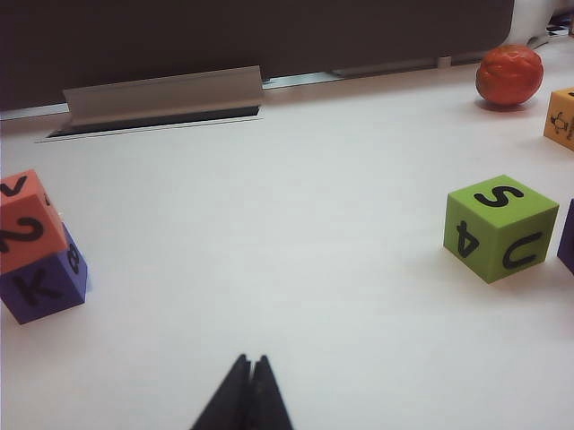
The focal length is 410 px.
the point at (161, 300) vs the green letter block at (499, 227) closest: the green letter block at (499, 227)
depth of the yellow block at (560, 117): 43 cm
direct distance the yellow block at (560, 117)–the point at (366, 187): 22 cm
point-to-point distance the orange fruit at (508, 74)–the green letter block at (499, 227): 32 cm
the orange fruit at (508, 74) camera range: 50 cm
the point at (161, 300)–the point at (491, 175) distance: 33 cm
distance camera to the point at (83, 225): 44 cm
